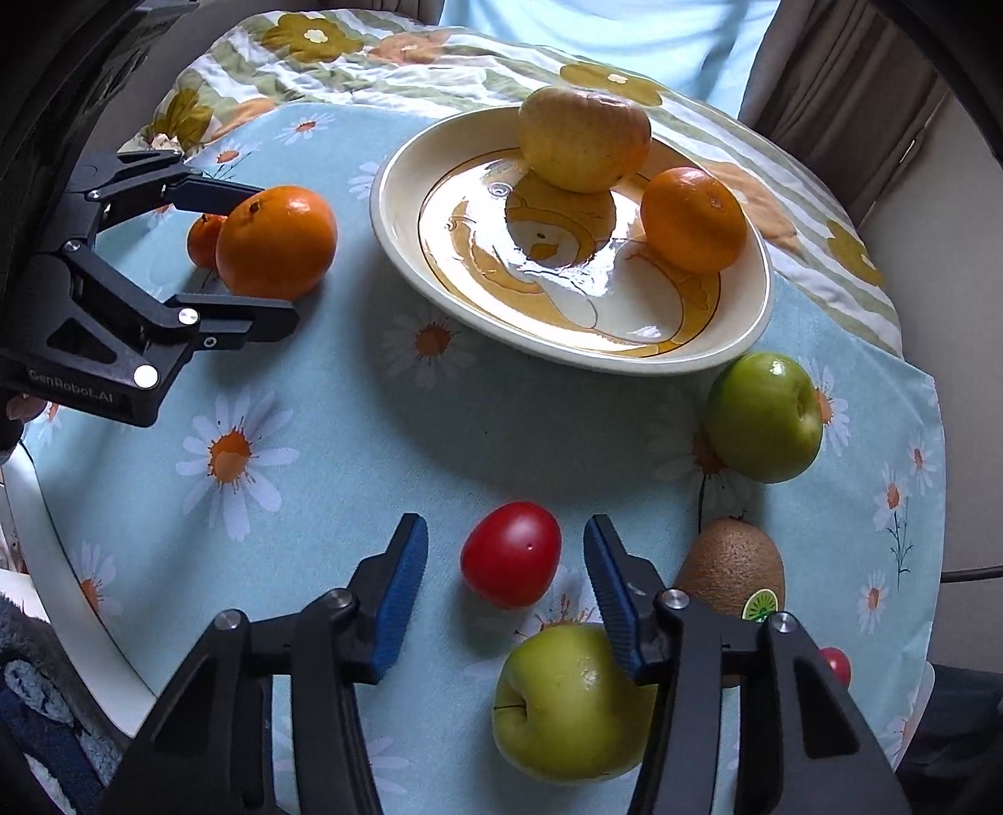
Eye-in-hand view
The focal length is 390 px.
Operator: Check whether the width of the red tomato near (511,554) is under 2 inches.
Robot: Yes
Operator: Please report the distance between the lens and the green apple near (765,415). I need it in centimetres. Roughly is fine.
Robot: 11 centimetres or so.
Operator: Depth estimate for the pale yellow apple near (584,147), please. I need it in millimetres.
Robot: Maybe 144 millimetres.
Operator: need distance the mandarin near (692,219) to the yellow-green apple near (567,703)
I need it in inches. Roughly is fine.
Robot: Straight line: 7 inches.
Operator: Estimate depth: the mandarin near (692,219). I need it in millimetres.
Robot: About 140 millimetres from the camera.
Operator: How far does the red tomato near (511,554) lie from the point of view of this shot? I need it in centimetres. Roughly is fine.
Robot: 11 centimetres from the camera.
